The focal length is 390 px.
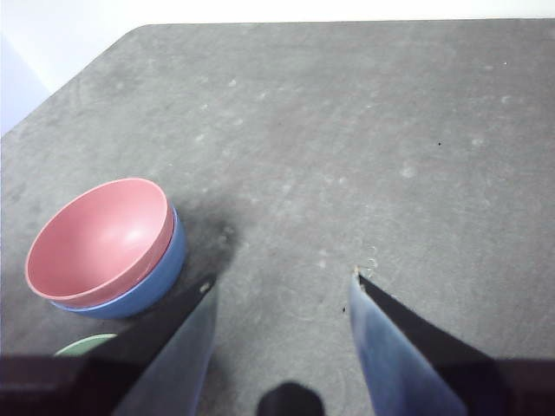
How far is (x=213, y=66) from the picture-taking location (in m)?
0.735

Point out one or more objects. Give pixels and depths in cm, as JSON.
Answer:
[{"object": "red bowl", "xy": [100, 237], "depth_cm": 45.4}, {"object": "grey counter", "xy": [364, 130], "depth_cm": 51.8}, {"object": "blue bowl", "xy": [149, 281], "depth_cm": 36.0}]

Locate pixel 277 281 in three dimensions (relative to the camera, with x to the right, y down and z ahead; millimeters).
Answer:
(-7, 78, 405)

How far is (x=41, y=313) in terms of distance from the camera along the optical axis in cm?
46.0

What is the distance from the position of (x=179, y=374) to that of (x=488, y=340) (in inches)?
12.05

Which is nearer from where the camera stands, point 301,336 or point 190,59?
point 301,336

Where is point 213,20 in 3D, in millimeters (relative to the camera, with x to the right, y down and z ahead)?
(-155, -408, 859)

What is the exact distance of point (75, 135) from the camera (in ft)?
2.298

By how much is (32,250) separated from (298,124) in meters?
0.359

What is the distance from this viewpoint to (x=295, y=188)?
484mm

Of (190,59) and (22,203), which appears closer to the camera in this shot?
(22,203)

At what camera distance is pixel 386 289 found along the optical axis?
14.58 inches

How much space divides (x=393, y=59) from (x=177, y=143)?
0.357m

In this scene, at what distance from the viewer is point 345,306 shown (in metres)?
0.370

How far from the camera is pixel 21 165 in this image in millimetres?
681

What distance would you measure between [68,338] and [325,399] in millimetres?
289

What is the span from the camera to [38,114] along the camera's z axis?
2.587 feet

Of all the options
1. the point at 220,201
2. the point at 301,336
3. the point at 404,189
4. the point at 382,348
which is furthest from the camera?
the point at 220,201
